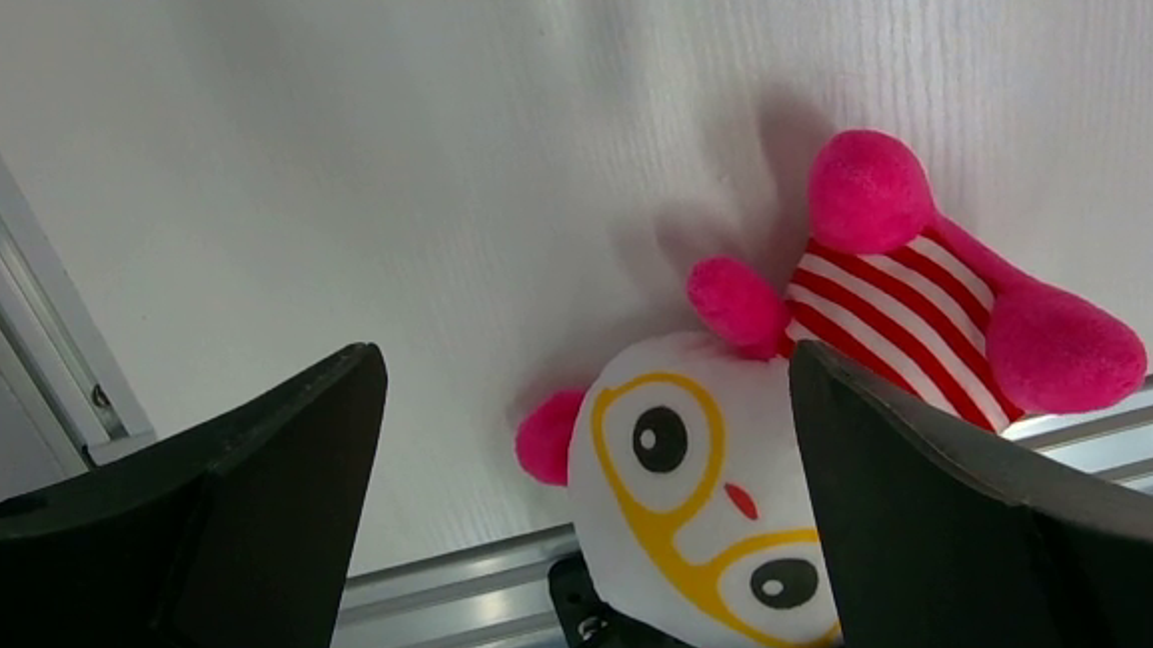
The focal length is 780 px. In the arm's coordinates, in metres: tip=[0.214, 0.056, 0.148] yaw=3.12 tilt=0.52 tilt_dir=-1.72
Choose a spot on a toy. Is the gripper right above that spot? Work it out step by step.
Toy: pixel (674, 457)
Going straight down, the gripper lands at: (562, 185)
Offset right in the picture ≈ 0.033 m
Offset up in the picture ≈ -0.072 m
Picture right, in the arm's axes = (cos(yaw), sin(yaw)) = (cos(3.12), sin(3.12)) = (-1.000, 0.022)
Picture up, in the arm's axes = (-sin(yaw), cos(yaw)) = (-0.022, -1.000)
Move = offset right × picture right + offset up × picture up = 0.033 × (-1.000, 0.022) + (-0.072) × (-0.022, -1.000) = (-0.031, 0.073) m
Target = tip + move = (0.214, 0.056) + (-0.031, 0.073) = (0.183, 0.129) m
Distance to move = √((-0.031)² + 0.073²) = 0.079 m
Lined up (within 0.02 m)? 0.079 ≥ 0.02, so no
